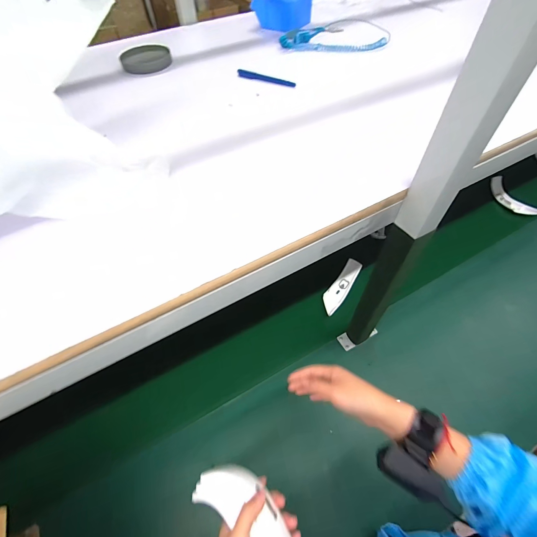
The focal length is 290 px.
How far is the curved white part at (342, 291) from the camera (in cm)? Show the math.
Edge pixels: (359, 262), (325, 309)
True size ≈ 16.5 cm
Size in the image = √((359 - 325)² + (309 - 262)²) = 58 px
Distance = focal length · true size / size in the image = 290 · 16.5 / 58 = 82.5 cm
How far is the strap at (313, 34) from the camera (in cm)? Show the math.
Edge pixels: (280, 36), (390, 36)
True size ≈ 27.5 cm
Size in the image = 390 - 280 = 110 px
Distance = focal length · true size / size in the image = 290 · 27.5 / 110 = 72.5 cm
